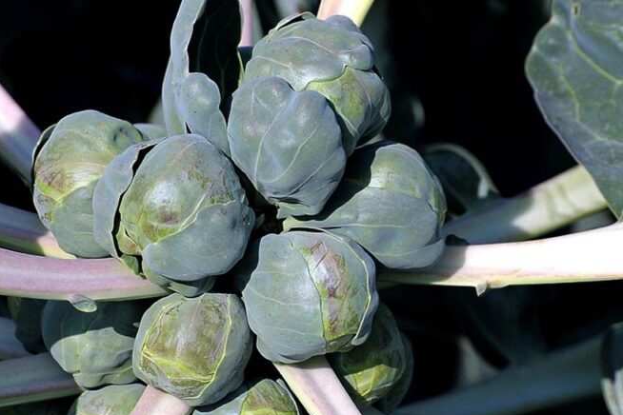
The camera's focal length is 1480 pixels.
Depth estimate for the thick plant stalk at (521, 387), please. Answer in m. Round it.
0.50m.
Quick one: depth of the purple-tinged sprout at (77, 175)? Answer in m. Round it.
0.38m.
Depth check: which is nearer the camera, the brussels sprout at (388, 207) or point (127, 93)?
The brussels sprout at (388, 207).
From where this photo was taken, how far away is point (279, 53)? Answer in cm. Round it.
37cm.
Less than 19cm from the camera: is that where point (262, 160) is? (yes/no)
No.
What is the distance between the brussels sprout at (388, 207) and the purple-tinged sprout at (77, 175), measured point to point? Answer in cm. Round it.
8cm.
